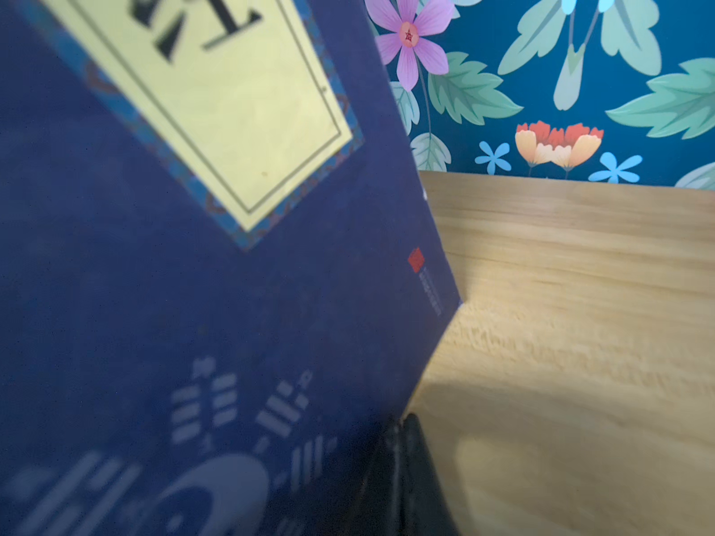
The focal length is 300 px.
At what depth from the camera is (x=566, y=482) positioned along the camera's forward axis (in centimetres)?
8.1

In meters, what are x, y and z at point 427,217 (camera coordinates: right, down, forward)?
(0.024, -0.016, 0.097)

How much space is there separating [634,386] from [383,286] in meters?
0.088

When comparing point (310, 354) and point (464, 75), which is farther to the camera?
point (464, 75)

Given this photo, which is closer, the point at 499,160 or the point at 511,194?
the point at 511,194

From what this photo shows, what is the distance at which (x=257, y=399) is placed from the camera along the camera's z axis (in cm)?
6.5

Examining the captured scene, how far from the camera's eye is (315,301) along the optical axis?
0.234 ft

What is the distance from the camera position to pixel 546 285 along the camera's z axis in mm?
117

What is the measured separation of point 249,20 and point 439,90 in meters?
0.230

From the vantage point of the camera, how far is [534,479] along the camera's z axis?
0.275 ft

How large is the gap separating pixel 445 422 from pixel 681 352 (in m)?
0.083

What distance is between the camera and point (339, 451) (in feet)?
0.280

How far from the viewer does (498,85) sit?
0.215m

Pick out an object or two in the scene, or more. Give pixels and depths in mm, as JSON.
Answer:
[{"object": "yellow label", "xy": [246, 152], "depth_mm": 58}]

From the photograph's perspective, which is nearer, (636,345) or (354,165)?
(354,165)

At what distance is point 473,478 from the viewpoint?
0.089 meters

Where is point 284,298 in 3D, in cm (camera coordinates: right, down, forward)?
(-1.5, 0.6, 6.6)

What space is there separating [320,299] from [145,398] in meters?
0.034
